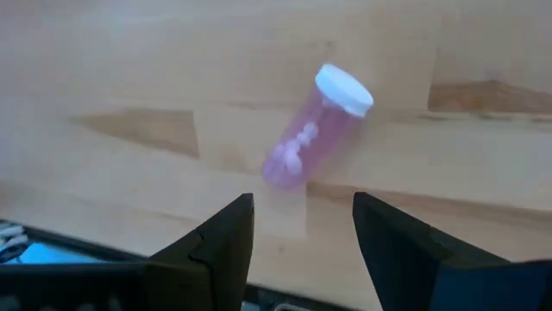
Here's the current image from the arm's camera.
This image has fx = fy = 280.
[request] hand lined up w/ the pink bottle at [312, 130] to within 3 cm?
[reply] Yes
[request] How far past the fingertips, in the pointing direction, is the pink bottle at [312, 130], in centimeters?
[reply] 4.7
